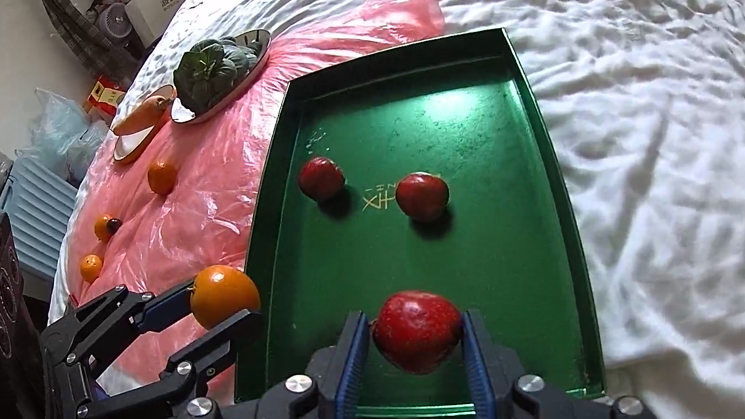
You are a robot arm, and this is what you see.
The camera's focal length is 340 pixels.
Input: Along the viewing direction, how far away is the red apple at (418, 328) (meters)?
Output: The red apple at (418, 328) appears at a camera distance of 0.103m.
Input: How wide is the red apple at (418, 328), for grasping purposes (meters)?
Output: The breadth of the red apple at (418, 328) is about 0.027m.
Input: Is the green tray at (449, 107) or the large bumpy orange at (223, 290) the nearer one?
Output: In the comparison between the green tray at (449, 107) and the large bumpy orange at (223, 290), the closer to the camera is the large bumpy orange.
